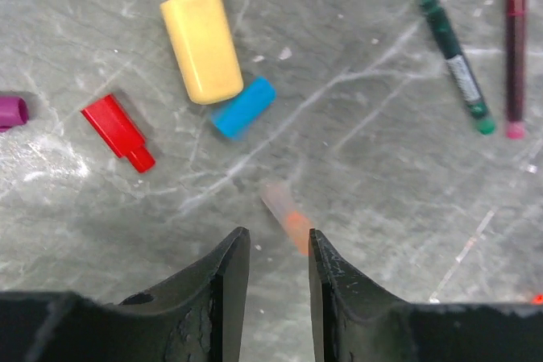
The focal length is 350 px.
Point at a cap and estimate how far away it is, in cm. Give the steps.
Pixel: (234, 115)
Opposite edges: (220, 131), (268, 82)
Size in the image = sqrt((268 - 220)^2 + (131 - 82)^2) = 69 px
True size ≈ 3.1 cm
Depth = focal length * true size / size in the image = 350 * 3.1 / 69 = 15.7 cm
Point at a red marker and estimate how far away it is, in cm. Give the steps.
Pixel: (105, 115)
Opposite edges: (95, 102), (146, 170)
Size in the image = sqrt((146 - 95)^2 + (170 - 102)^2) = 85 px
True size ≈ 3.3 cm
Depth = focal length * true size / size in the image = 350 * 3.3 / 85 = 13.6 cm
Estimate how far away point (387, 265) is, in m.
0.235
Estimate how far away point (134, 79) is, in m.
0.146
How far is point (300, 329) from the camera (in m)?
0.228
